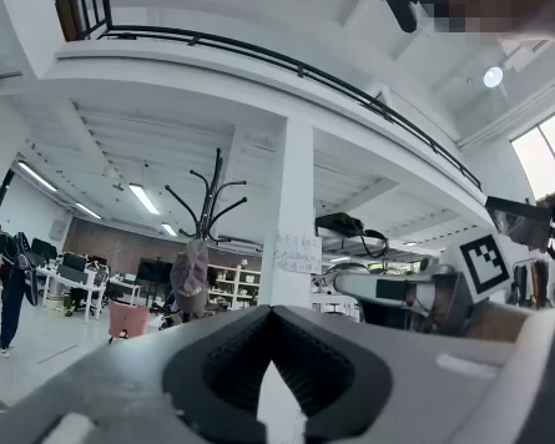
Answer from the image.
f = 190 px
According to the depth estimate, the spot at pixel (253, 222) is three hundred eighty-eight centimetres from the camera.
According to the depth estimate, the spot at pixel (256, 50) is one hundred sixty-eight centimetres from the camera.
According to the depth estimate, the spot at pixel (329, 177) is two hundred thirty-one centimetres from the camera.
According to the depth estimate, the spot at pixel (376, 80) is two hundred eighty-five centimetres from the camera.
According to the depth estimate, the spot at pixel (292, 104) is one hundred thirty-one centimetres from the camera.
